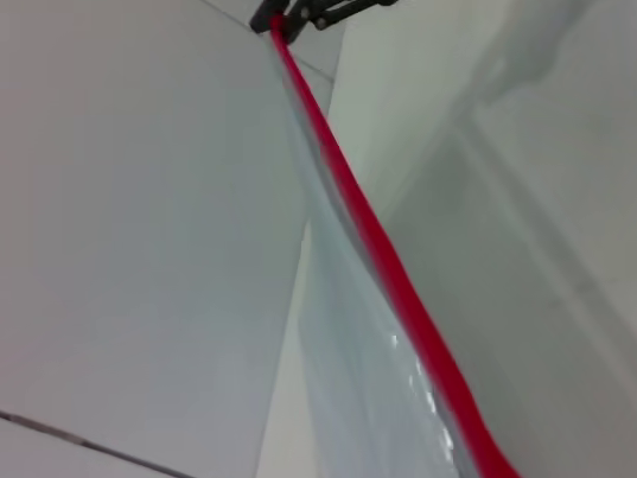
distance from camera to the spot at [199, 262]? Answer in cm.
50.8 cm from the camera.

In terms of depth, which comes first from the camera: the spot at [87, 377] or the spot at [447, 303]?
The spot at [447, 303] is nearer the lens.

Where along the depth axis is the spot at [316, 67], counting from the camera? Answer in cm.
About 65.3 cm from the camera.

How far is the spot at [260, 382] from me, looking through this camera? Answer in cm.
50.4 cm.

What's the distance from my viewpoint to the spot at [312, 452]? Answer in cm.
Depth: 42.8 cm.

